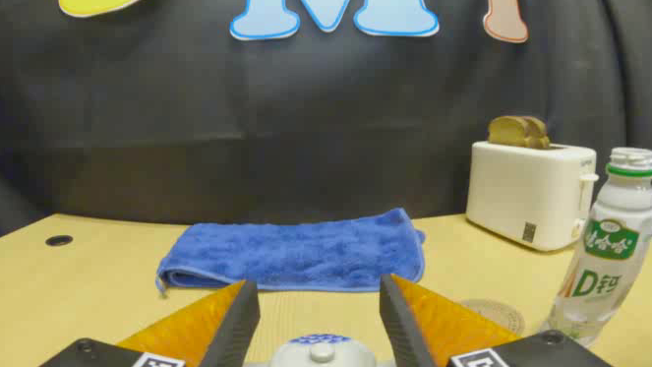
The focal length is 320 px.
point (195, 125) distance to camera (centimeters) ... 54.3
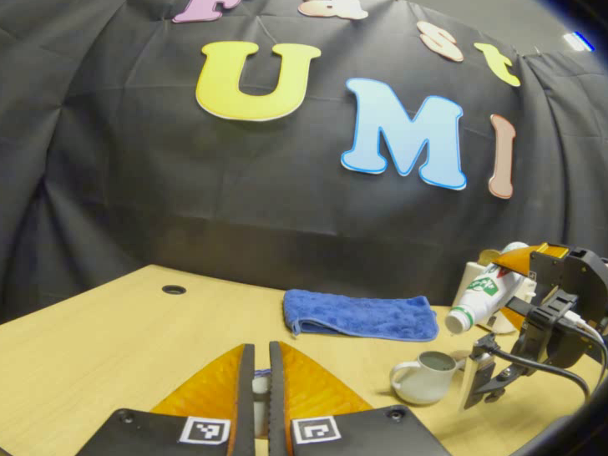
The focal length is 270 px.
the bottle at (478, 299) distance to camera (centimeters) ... 32.8
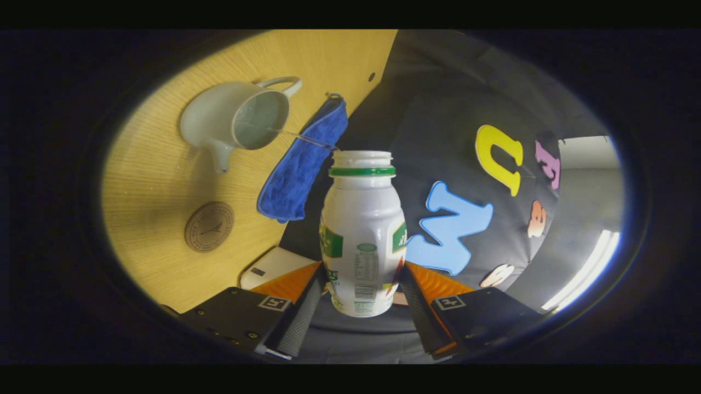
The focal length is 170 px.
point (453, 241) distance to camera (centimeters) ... 48.8
